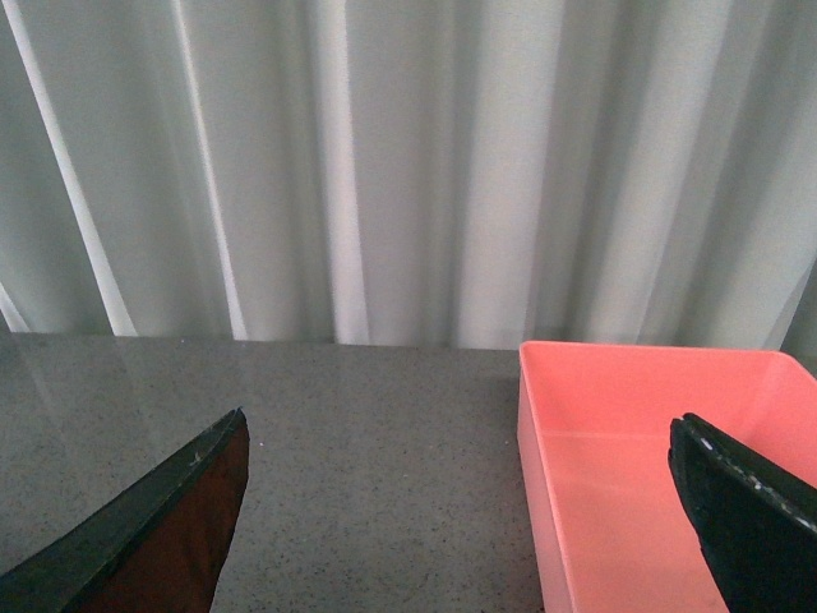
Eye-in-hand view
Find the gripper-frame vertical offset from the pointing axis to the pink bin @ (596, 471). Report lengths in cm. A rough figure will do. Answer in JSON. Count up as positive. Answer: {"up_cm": -29}
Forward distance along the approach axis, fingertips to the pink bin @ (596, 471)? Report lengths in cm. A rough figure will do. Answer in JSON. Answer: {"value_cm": 26}
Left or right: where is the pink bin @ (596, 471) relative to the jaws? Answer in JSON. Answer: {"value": "right"}
